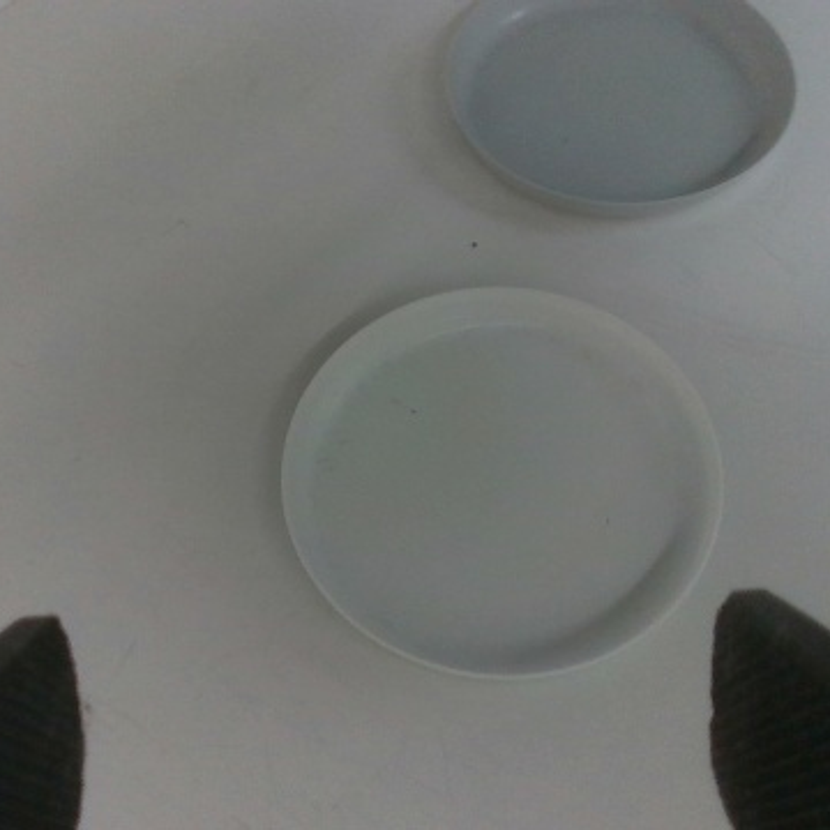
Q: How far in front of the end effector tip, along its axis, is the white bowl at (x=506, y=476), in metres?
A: The approach-axis offset between the TCP and the white bowl at (x=506, y=476) is 0.333 metres.
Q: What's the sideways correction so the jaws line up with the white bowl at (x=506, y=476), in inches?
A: Measured sideways from the fingers, the position of the white bowl at (x=506, y=476) is 2.3 inches right.
